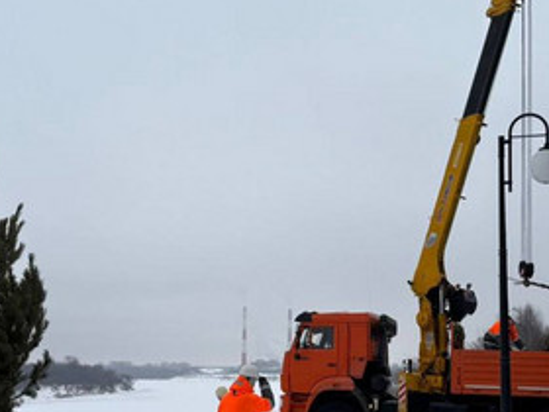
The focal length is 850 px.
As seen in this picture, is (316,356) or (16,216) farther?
(316,356)

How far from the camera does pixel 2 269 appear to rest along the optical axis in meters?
7.72

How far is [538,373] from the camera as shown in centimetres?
1560

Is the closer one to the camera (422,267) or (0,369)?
(0,369)

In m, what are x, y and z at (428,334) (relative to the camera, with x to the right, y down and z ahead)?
(3.24, 2.70, 17.57)

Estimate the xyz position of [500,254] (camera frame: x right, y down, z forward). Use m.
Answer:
(3.26, 0.69, 12.02)

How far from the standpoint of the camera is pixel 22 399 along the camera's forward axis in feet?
25.6

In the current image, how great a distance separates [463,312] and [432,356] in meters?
1.15

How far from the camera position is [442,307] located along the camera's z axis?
17.4 m

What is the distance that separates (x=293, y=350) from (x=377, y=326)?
1874 mm

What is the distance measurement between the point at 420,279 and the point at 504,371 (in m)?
6.00

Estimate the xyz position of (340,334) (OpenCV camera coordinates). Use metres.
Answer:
(1.36, 2.66, 17.33)

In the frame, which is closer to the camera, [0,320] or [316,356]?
[0,320]

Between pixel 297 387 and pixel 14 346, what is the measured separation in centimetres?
1037

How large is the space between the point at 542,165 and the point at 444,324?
666 centimetres

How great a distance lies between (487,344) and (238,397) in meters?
11.6

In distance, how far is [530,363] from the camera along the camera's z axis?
15.7 metres

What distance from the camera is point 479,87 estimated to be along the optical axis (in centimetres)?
1787

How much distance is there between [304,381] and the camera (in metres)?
17.3

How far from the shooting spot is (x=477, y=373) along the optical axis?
53.2 feet

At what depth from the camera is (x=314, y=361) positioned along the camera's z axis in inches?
679
